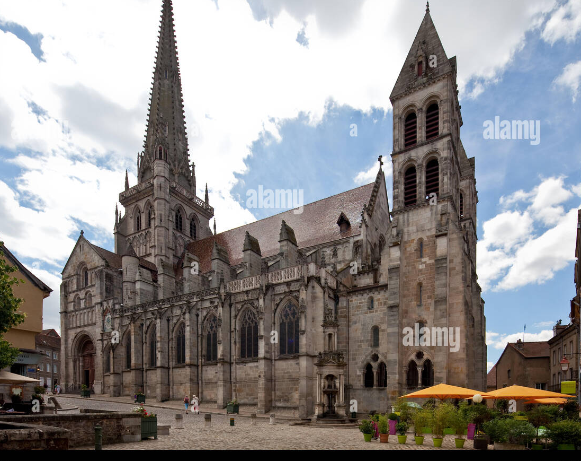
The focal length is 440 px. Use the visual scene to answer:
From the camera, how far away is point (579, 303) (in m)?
21.7

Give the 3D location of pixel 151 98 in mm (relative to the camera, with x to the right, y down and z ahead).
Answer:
(-17581, -16697, 54443)

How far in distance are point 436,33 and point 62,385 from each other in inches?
1796

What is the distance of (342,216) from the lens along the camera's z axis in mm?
35037

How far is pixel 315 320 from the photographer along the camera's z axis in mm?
27912

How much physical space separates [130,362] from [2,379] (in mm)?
21713

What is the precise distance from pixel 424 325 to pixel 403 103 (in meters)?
14.3

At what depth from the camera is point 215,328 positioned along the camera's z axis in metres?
33.7

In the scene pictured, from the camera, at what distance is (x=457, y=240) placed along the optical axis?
2474 cm

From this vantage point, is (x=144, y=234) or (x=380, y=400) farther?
(x=144, y=234)

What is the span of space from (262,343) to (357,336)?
6695 millimetres

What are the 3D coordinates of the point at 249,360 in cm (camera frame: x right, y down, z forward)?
(-295, 924, 3113)

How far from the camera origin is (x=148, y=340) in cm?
3744

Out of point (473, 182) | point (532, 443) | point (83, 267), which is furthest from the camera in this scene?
point (83, 267)

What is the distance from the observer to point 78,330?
44.0 metres

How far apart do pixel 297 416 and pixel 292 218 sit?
19108 mm

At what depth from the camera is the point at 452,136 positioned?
26.8m

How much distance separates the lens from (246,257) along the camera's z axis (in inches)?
1389

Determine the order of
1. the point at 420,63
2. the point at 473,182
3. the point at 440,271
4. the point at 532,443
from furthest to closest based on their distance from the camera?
1. the point at 473,182
2. the point at 420,63
3. the point at 440,271
4. the point at 532,443

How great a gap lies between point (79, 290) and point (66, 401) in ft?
51.7

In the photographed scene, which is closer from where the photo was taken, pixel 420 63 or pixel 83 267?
pixel 420 63

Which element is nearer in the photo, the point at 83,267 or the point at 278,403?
the point at 278,403

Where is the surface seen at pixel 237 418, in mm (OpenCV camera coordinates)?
(-3094, 10835, 25221)
